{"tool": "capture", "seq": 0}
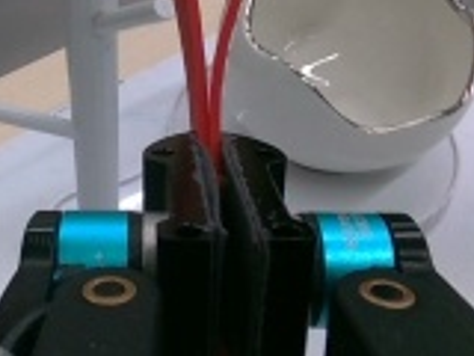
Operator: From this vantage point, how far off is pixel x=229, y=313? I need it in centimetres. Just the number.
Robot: 9.0
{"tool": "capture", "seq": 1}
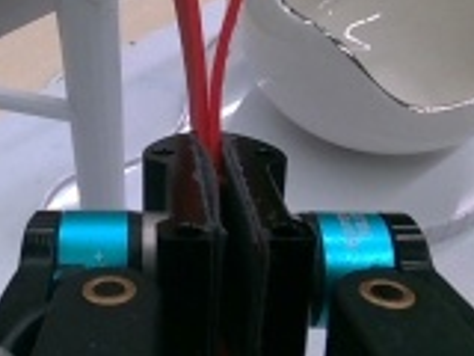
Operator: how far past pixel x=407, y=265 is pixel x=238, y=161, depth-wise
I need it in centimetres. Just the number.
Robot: 2.1
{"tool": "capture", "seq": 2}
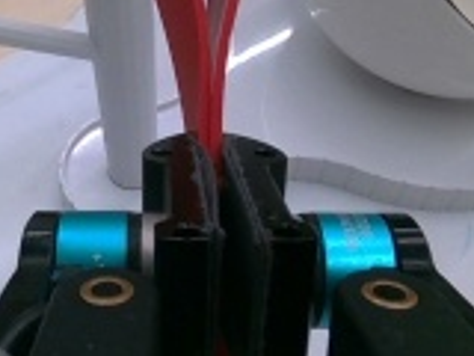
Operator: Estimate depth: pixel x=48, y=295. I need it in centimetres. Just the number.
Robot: 8.0
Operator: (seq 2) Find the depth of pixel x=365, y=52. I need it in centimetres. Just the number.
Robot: 25.2
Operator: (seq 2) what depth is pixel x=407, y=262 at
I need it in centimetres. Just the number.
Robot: 8.6
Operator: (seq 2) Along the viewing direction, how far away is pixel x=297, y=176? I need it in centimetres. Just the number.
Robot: 26.6
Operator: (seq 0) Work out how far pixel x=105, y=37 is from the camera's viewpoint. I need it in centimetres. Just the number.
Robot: 22.7
